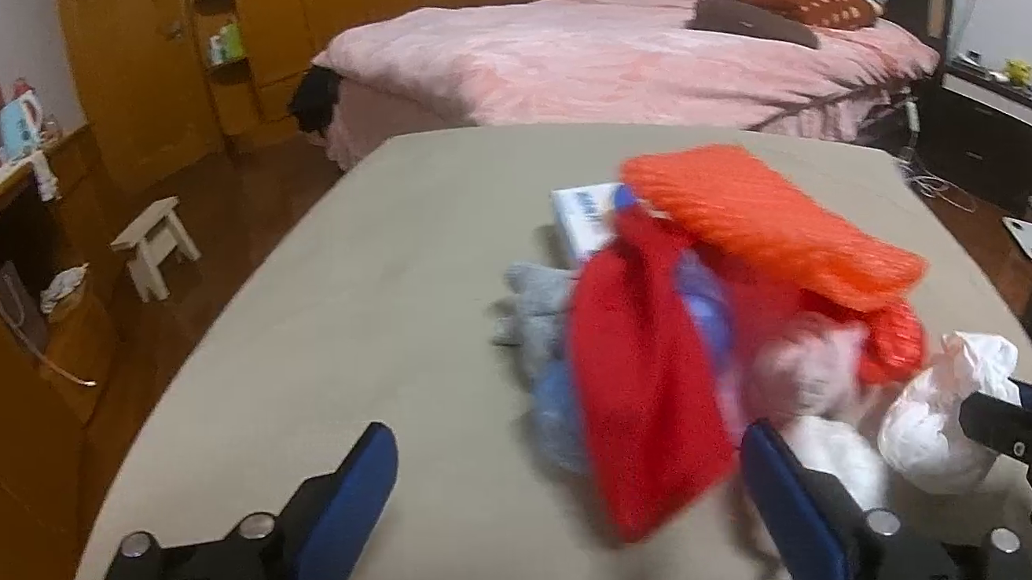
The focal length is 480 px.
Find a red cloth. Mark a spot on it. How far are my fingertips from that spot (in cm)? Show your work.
Where the fingertips would meet: at (567, 417), depth ≈ 13.1 cm
Red cloth: at (657, 443), depth ≈ 14.7 cm
Ahead = object depth − fingertip depth = 14.7 − 13.1 = 1.6 cm
Right of the fingertips ≈ 2.9 cm
Down from the fingertips ≈ 1.4 cm
Distance = √(ahead² + right² + down²) = √(1.6² + 2.9² + 1.4²) = 3.6 cm
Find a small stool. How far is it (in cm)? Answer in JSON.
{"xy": [159, 220], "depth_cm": 121.8}
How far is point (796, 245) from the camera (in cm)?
16.5
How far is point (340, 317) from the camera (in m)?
0.277
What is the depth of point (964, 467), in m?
0.123
